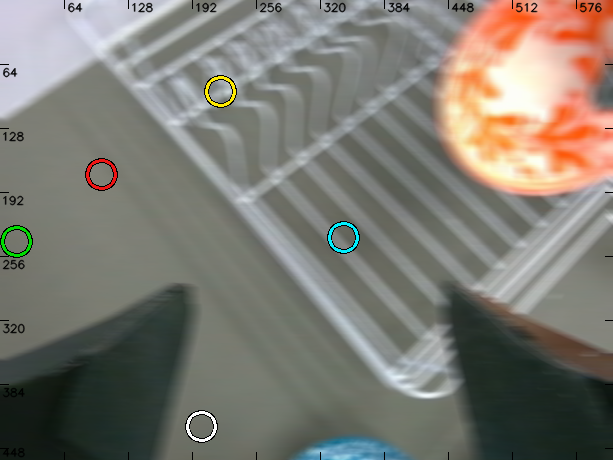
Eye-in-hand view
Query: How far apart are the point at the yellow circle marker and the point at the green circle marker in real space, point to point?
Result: 242 mm.
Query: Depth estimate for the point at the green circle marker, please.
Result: 400 mm.
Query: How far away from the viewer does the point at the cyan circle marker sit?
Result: 398 mm.
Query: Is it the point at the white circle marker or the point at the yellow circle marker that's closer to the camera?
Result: The point at the white circle marker.
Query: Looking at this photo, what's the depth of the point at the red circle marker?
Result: 426 mm.
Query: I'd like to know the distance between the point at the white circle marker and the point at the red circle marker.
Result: 255 mm.
